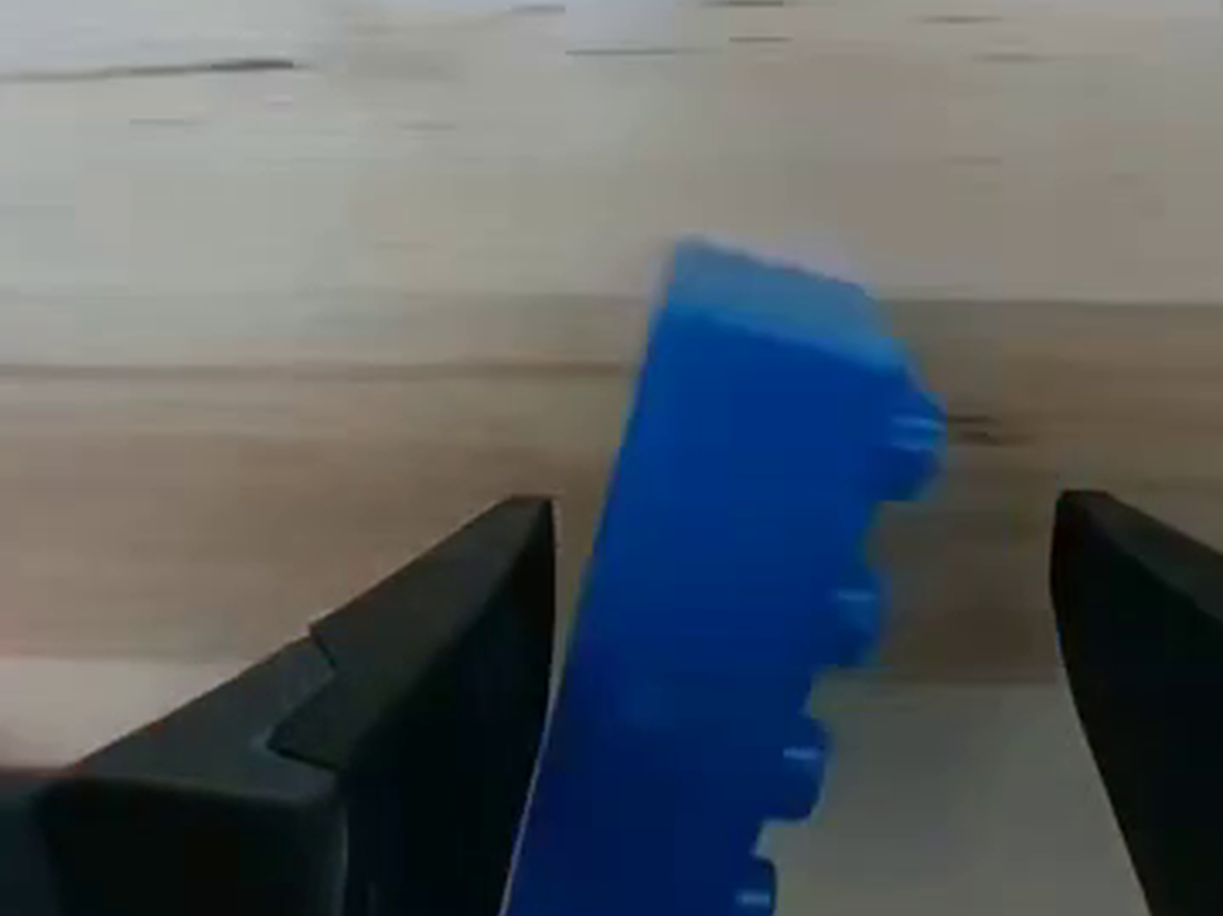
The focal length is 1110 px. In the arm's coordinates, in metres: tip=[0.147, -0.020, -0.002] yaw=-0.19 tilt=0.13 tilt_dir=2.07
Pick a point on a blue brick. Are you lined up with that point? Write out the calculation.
Blue brick: pixel (744, 587)
Where the gripper would land: (794, 543)
Error right in the image ≈ -0.004 m
Error up in the image ≈ 0.006 m (as if seen from straight overhead; perspective puts the point's pixel below the landing spot)
Image right, in the arm's axes = (cos(yaw), sin(yaw)) = (cos(-0.19), sin(-0.19)) = (0.982, -0.189)
Image up, in the arm's axes = (-sin(yaw), cos(yaw)) = (0.189, 0.982)
Move = error right * image right + error up * image up = -0.004 * (0.982, -0.189) + 0.006 * (0.189, 0.982) = (-0.003, 0.007) m
New position = tip + move = (0.147, -0.020) + (-0.003, 0.007) = (0.144, -0.013) m
Distance to move = sqrt((-0.003)^2 + 0.007^2) = 0.008 m
Lined up (within 0.02 m)? 0.008 < 0.02, so yes
